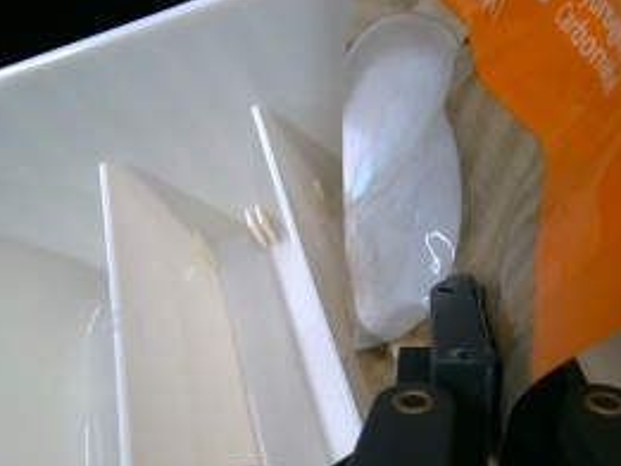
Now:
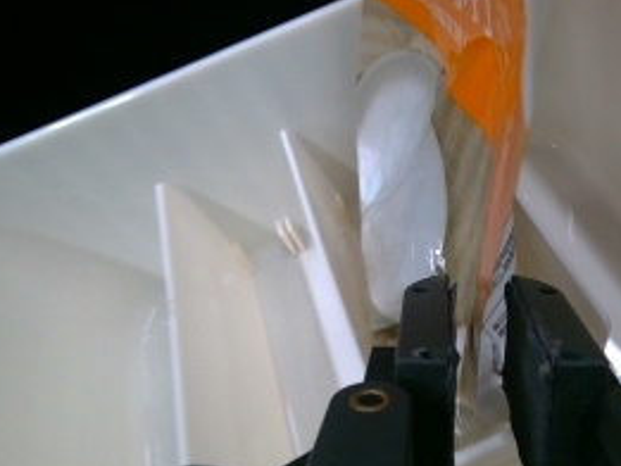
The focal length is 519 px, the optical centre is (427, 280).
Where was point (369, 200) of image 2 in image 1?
[357, 193]
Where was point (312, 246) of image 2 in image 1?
[287, 239]
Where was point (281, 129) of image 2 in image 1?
[253, 104]
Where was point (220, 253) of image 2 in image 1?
[176, 245]
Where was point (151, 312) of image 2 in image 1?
[93, 310]
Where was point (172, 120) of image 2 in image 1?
[118, 85]
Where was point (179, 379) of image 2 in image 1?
[122, 409]
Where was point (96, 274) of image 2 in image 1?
[25, 266]
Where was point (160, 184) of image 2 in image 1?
[103, 163]
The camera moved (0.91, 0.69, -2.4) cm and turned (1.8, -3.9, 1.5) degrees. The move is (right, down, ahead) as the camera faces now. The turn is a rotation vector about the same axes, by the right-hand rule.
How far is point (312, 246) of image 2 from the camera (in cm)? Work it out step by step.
In image 1: (287, 239)
Lens distortion: small
Without the rotation = (287, 239) rotated by (-1.8, 3.9, -1.5) degrees = (324, 259)
Parallax in y = 259 - 246 = 13 px
Pixels from centre = 259 - 280 = -21 px
Depth = (focal length * move down - pixels from centre * move ahead) / parallax = (519 * 0.69 - (-21) * (-2.4)) / 13 = (358.11 - 50.4) / 13 = 307.71 / 13 = 23.7 cm
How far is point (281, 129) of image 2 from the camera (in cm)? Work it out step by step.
In image 1: (253, 104)
Lens distortion: small
Without the rotation = (253, 104) rotated by (-1.8, 3.9, -1.5) degrees = (289, 129)
Parallax in x = 289 - 281 = 8 px, too small to triangulate
Depth by eye ~ 19.4 cm
